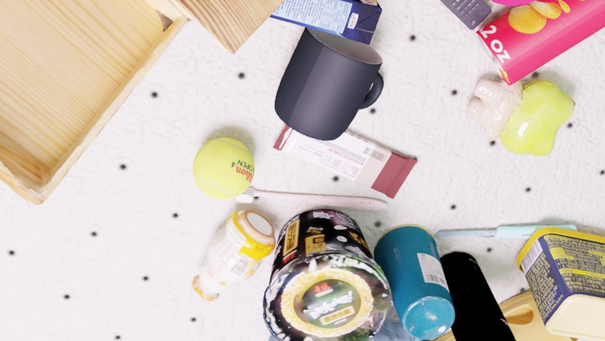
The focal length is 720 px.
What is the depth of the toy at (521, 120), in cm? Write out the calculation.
Endpoints: (468, 108), (575, 108)
Physical size: about 11.8 cm
Apparent size = 575 - 468 = 107 px
Depth = focal length * physical size / apparent size = 720 * 11.8 / 107 = 79.4 cm
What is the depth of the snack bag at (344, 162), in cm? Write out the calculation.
Endpoints: (283, 127), (406, 179)
Physical size: about 14.9 cm
Apparent size = sqrt((406 - 283)^2 + (179 - 127)^2) = 134 px
Depth = focal length * physical size / apparent size = 720 * 14.9 / 134 = 80.1 cm
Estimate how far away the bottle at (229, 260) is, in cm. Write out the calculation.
Endpoints: (265, 217), (198, 293)
Physical size: about 11.5 cm
Apparent size = sqrt((265 - 198)^2 + (293 - 217)^2) = 101 px
Depth = focal length * physical size / apparent size = 720 * 11.5 / 101 = 82.0 cm
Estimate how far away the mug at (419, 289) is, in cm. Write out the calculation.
Endpoints: (395, 227), (439, 337)
Physical size: about 13.4 cm
Apparent size = sqrt((439 - 395)^2 + (337 - 227)^2) = 118 px
Depth = focal length * physical size / apparent size = 720 * 13.4 / 118 = 81.8 cm
